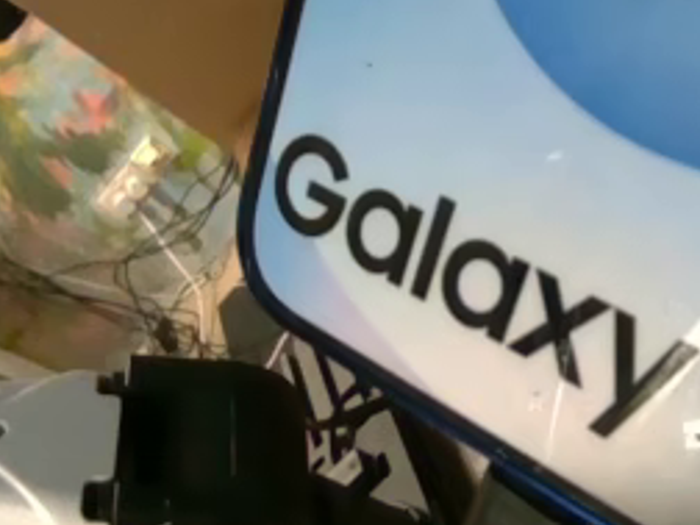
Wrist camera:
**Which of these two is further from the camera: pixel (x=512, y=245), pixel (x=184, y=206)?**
pixel (x=184, y=206)

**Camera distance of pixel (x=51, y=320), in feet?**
8.2

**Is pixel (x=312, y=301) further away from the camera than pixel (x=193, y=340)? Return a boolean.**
false

